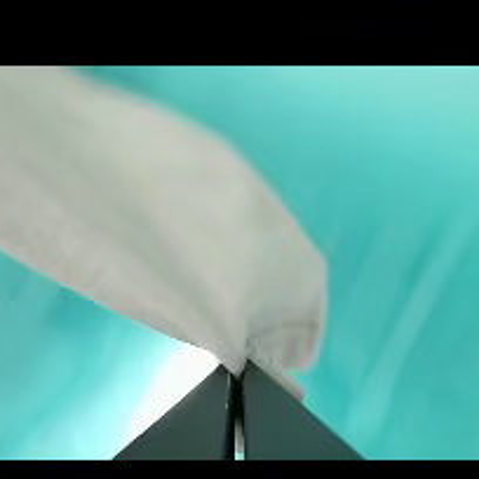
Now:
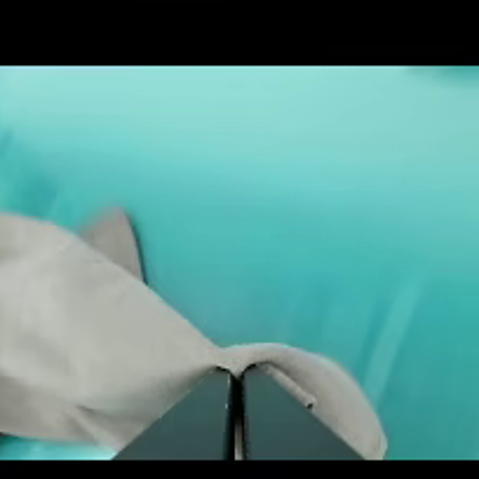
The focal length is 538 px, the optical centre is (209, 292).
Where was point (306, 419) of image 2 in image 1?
on the gripper
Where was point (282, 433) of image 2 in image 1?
on the gripper
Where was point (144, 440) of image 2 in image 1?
on the gripper
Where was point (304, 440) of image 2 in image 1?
on the gripper
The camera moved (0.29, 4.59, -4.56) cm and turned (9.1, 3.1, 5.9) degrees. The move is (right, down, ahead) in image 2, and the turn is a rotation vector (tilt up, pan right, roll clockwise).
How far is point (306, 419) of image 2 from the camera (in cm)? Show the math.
Same point in image 1: it moves with the camera, so can't triangulate
Estimated depth ~ 12.2 cm
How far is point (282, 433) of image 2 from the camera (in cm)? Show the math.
Same point in image 1: it moves with the camera, so can't triangulate
Estimated depth ~ 11.5 cm
